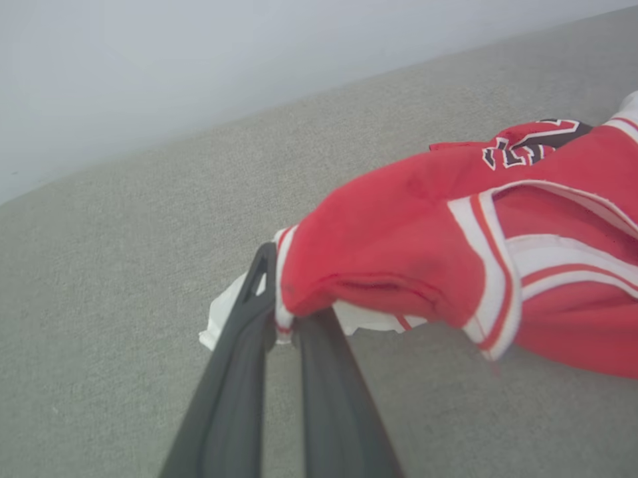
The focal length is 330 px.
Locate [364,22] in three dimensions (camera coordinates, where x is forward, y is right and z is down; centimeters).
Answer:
(47.8, 6.8, -32.7)

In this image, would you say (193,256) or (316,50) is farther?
(316,50)

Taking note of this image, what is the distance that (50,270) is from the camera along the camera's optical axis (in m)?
0.28

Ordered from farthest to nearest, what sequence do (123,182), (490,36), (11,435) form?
(490,36), (123,182), (11,435)

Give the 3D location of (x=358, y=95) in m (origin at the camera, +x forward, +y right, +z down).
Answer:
(0.373, 0.045, -0.166)

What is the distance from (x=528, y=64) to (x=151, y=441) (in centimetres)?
50.7

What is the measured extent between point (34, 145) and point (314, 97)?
1.430 feet

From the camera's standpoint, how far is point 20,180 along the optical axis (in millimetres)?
482

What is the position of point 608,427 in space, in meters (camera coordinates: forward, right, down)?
(0.191, 0.166, 0.108)

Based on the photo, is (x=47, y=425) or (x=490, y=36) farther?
(x=490, y=36)

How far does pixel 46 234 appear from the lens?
30.4 cm

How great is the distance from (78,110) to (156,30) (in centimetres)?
16.9

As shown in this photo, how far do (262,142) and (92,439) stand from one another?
0.958 feet

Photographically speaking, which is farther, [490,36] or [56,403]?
[490,36]

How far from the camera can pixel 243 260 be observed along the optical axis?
0.26m

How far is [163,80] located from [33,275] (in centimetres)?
31.7

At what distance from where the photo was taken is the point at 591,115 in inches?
12.23

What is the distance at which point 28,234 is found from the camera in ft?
1.01

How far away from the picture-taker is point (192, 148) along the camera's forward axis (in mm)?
362

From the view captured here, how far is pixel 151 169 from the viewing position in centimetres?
34.3

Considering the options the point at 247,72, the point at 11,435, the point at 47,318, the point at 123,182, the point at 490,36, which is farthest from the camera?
the point at 490,36

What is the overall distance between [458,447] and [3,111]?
63.2 centimetres

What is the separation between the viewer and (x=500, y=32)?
56.8 cm
